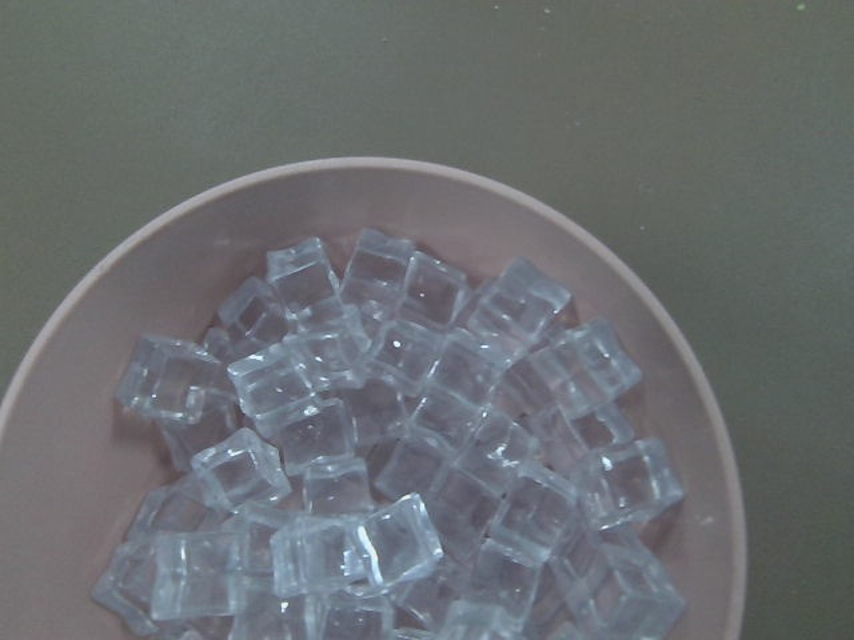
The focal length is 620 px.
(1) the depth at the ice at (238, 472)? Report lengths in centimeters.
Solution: The ice at (238, 472) sits about 20.4 centimeters away.
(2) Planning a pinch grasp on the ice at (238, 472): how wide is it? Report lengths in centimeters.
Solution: Probably around 2.5 centimeters.
